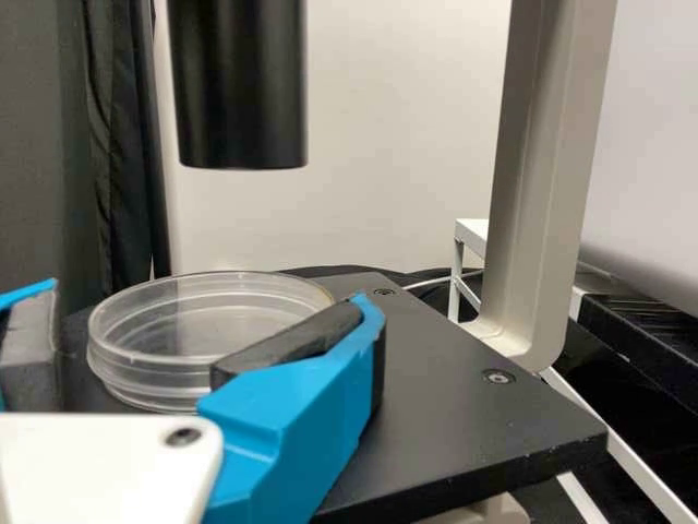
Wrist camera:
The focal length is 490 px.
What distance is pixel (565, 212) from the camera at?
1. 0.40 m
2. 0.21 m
2.
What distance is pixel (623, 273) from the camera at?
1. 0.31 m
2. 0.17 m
1.
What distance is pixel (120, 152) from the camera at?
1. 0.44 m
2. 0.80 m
2.
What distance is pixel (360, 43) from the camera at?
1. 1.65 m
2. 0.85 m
2.
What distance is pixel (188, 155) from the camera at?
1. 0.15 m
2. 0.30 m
1.
